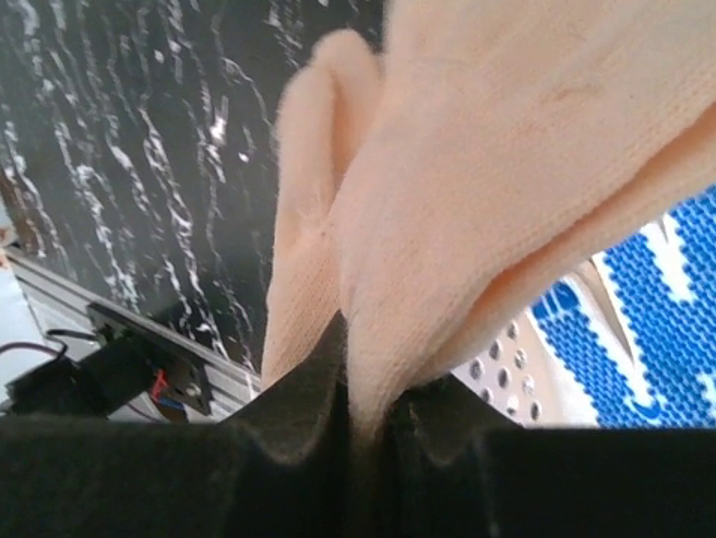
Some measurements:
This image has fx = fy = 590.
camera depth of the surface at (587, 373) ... 24.6cm
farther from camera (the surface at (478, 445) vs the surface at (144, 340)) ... The surface at (144, 340)
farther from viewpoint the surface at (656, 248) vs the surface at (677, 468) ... The surface at (656, 248)
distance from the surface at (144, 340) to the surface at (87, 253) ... 11.0cm
